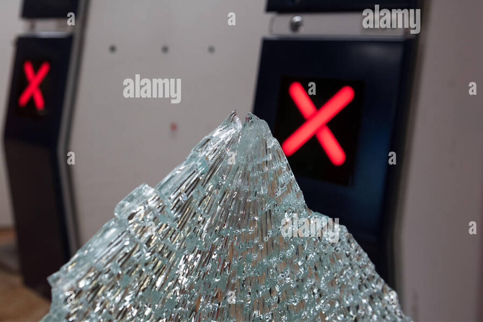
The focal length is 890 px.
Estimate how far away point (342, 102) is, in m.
1.449
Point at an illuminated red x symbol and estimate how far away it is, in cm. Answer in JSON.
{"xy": [318, 122], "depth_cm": 145.8}
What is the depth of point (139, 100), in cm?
204.1
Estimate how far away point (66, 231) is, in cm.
226.0
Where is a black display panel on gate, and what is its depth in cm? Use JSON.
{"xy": [37, 152], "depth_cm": 226.8}
